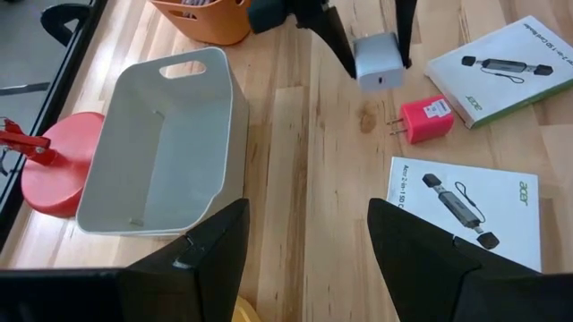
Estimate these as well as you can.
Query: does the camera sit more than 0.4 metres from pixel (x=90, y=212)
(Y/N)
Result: N
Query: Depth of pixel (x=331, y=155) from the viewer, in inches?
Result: about 12.5 inches
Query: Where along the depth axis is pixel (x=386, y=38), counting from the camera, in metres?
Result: about 0.257 metres
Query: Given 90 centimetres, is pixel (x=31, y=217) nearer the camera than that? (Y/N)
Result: Y
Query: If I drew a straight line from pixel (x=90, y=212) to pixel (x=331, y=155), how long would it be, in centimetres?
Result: about 24.7 centimetres
